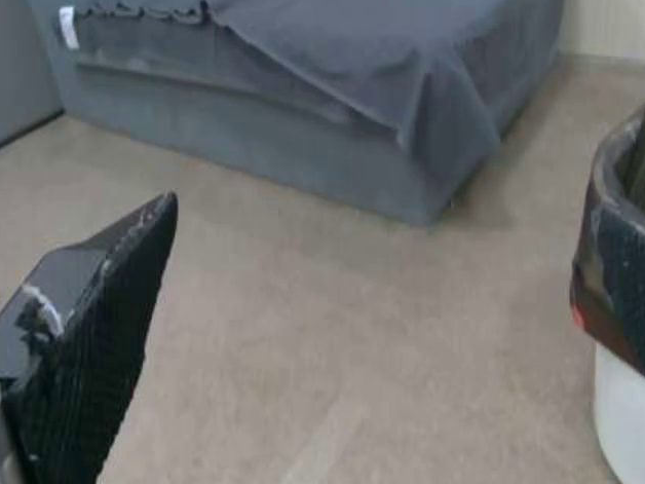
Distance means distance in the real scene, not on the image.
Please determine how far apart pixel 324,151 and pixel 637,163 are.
593 millimetres.
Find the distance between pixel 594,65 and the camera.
1315 millimetres.
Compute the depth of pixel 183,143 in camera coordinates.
1346 millimetres.
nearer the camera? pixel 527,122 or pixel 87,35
Pixel 527,122.
